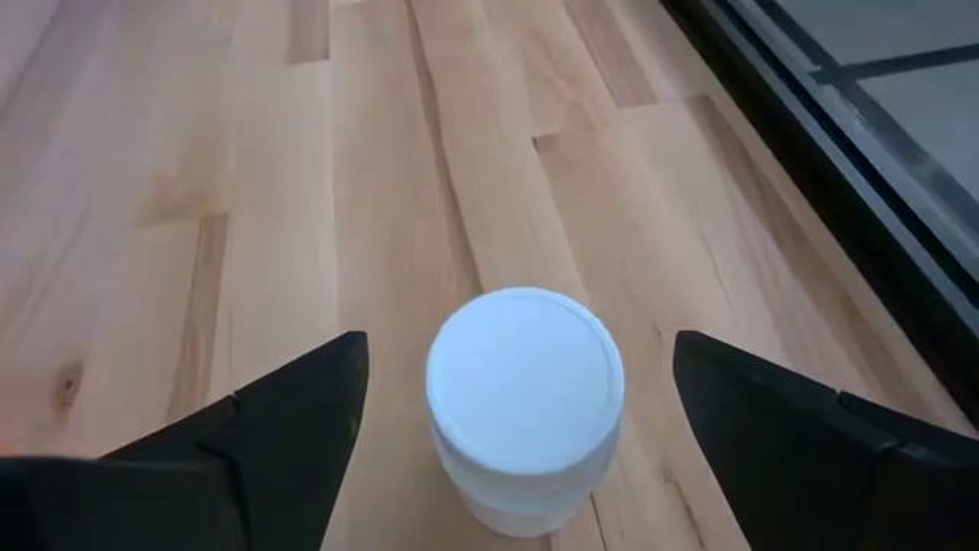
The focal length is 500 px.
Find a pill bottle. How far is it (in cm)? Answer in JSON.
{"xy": [525, 401], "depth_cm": 8.5}
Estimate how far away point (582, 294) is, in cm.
17.6
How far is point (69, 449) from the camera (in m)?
0.15
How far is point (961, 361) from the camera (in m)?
0.15
